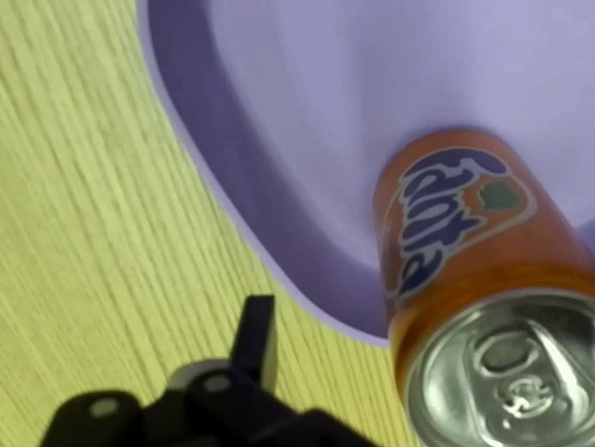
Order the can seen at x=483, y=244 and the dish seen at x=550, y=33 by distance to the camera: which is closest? can
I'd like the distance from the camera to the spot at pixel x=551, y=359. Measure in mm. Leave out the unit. 134
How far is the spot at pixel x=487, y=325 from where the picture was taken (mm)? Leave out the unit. 137
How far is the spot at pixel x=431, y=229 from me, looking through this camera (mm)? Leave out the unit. 169
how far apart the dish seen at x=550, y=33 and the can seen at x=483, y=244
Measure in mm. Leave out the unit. 92
